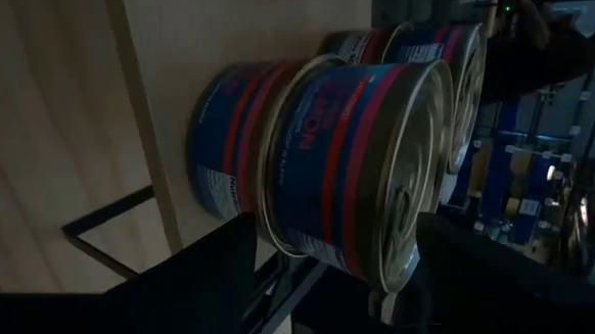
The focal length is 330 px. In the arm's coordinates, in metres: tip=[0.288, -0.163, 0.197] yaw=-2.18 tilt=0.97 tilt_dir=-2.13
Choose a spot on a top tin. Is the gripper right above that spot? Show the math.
Top tin: at (369, 156)
Going straight down, the gripper lands at: (336, 223)
Offset right in the picture ≈ 0.008 m
Offset up in the picture ≈ 0.022 m
Picture right, in the arm's axes = (cos(yaw), sin(yaw)) = (cos(-2.18), sin(-2.18)) = (-0.572, -0.820)
Picture up, in the arm's axes = (-sin(yaw), cos(yaw)) = (0.820, -0.572)
Move = offset right × picture right + offset up × picture up = 0.008 × (-0.572, -0.820) + 0.022 × (0.820, -0.572) = (0.013, -0.019) m
Goal = tip + move = (0.288, -0.163) + (0.013, -0.019) = (0.301, -0.182) m
Distance to move = √(0.013² + (-0.019)²) = 0.023 m
Lined up (within 0.02 m)? 0.023 ≥ 0.02, so no
